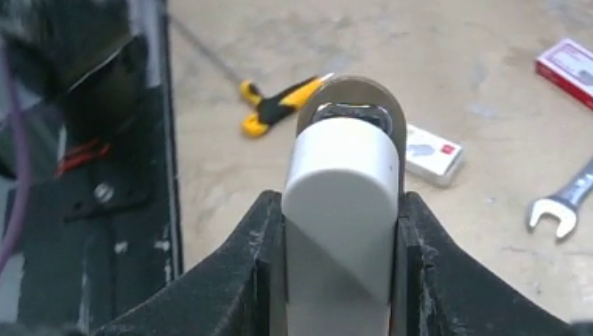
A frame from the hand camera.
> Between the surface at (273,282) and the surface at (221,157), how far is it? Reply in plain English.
The vector from the surface at (221,157) to the surface at (273,282) has a length of 451 millimeters.
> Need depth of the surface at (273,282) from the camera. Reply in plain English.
Along the camera's viewing axis, the surface at (273,282) is 108 millimeters out.
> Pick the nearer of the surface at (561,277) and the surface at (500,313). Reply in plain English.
The surface at (561,277) and the surface at (500,313) differ in depth, and the closer of them is the surface at (500,313).
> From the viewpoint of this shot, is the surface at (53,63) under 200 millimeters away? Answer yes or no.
No.
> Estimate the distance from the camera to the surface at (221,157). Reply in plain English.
From where the picture was taken, the surface at (221,157) is about 555 millimeters away.
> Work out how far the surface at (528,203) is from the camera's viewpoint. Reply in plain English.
From the viewpoint of this photo, the surface at (528,203) is 475 millimeters away.
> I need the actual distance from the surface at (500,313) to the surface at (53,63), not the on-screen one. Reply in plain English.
A string stretched from the surface at (500,313) to the surface at (53,63) would measure 446 millimeters.
